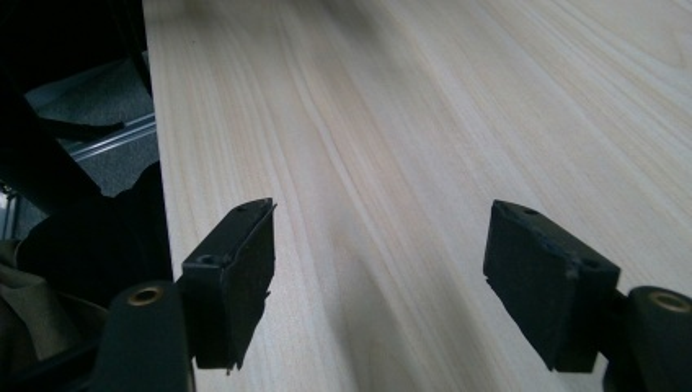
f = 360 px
the spot at pixel (203, 324) vs the spot at pixel (338, 319) nearer ... The spot at pixel (203, 324)
measured depth of the spot at pixel (343, 182) ... 16 cm
distance from camera to the spot at pixel (434, 204) ... 14 cm
the spot at pixel (385, 338) depth from viewpoint ... 12 cm
viewer distance to the spot at pixel (291, 325) ... 13 cm
depth of the spot at pixel (596, 311) ... 6 cm
real distance the spot at pixel (203, 324) to the spot at pixel (343, 182) ... 10 cm
d(the spot at pixel (338, 319), the spot at pixel (291, 325)) ... 2 cm
